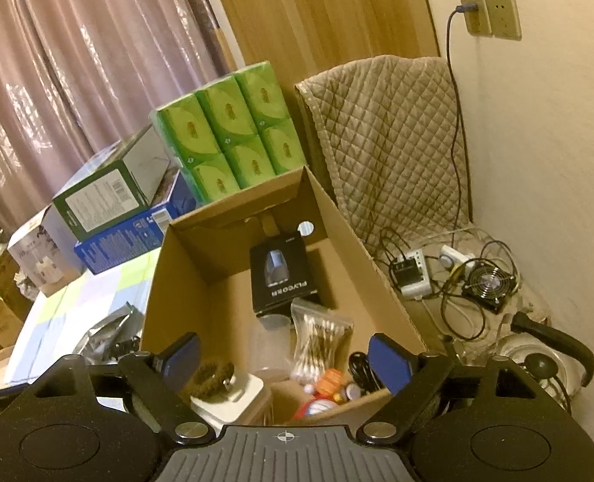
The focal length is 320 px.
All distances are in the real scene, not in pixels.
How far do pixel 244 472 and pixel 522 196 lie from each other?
81.6cm

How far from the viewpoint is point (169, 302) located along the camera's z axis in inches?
13.56

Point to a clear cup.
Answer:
(271, 337)

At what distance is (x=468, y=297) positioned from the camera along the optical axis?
68.3 centimetres

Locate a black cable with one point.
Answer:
[361,369]

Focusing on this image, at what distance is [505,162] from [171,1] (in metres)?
1.470

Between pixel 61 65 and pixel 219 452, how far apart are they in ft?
5.931

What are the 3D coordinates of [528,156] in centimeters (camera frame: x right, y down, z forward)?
(51.2, -19.5, 55.8)

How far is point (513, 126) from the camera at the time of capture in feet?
1.870

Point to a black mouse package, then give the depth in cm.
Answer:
(282, 277), 39.6 cm

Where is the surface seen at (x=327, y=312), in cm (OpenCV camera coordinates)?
(3.5, 8.2, 36.2)

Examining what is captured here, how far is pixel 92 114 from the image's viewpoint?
1297mm

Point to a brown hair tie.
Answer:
(211, 378)

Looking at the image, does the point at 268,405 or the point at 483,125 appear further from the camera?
the point at 483,125

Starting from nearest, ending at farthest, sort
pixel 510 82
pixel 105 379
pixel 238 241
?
pixel 105 379, pixel 238 241, pixel 510 82

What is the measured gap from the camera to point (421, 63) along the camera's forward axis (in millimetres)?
673

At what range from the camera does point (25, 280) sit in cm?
101.4

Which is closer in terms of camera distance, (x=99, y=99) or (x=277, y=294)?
(x=277, y=294)

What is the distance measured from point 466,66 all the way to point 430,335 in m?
0.656

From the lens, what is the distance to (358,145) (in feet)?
2.422

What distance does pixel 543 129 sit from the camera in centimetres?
47.8
